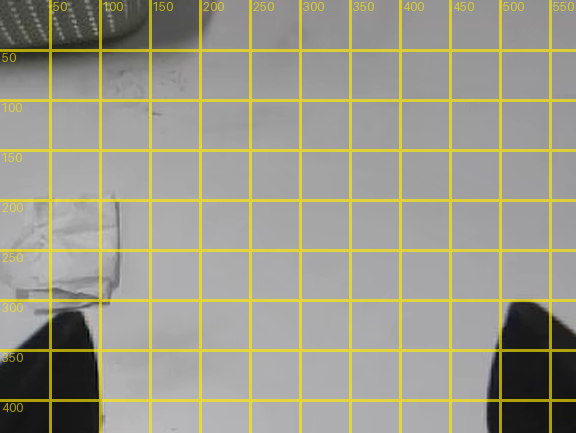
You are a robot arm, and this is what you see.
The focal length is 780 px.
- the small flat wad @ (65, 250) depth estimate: 38.6cm
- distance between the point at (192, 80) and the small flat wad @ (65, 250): 14.1cm
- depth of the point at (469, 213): 39.5cm
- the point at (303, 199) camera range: 40.8cm
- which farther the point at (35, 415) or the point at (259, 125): the point at (259, 125)
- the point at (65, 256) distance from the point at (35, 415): 30.0cm
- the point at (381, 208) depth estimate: 40.1cm
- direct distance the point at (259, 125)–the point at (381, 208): 9.2cm
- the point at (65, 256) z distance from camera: 38.4cm
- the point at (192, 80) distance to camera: 47.3cm
